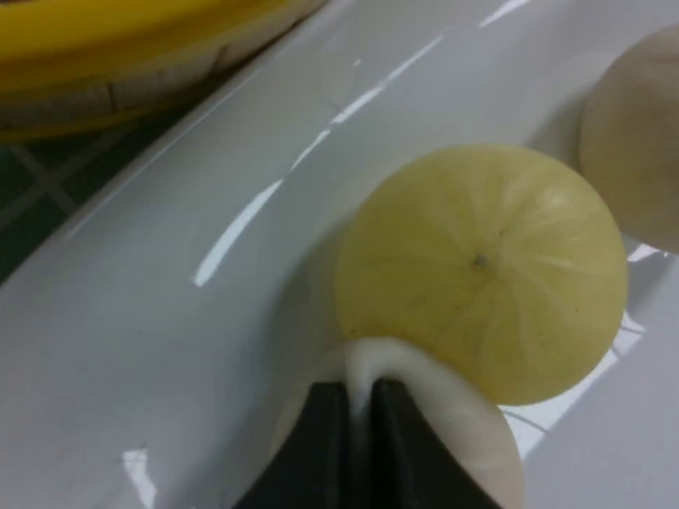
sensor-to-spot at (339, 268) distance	0.12 m
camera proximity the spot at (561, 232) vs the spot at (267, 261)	the spot at (561, 232)
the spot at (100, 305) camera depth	0.12 m
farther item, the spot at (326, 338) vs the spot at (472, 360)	the spot at (326, 338)
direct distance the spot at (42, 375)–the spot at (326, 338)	0.06 m
